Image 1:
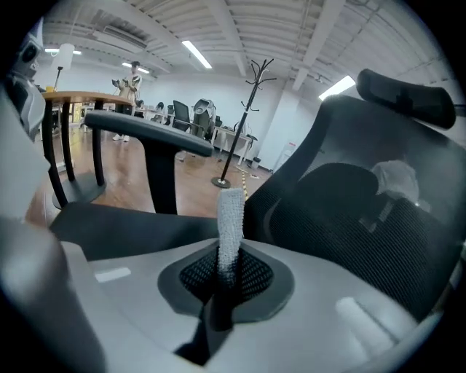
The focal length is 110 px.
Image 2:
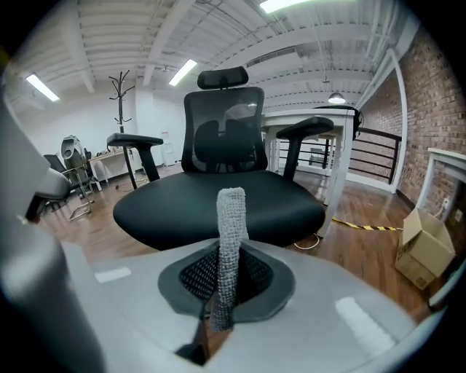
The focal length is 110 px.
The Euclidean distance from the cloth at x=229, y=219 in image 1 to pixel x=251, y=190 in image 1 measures 1.6 m.
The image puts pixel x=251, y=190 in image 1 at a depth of 1.7 m.
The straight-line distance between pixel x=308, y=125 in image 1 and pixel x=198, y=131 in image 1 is 3.1 m.
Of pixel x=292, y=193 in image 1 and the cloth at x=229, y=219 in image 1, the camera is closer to the cloth at x=229, y=219 in image 1.
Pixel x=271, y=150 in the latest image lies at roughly 1.3 m from the camera.
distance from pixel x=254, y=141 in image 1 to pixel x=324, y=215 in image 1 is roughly 3.3 m
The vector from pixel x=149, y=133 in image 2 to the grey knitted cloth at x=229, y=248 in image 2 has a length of 3.9 m.
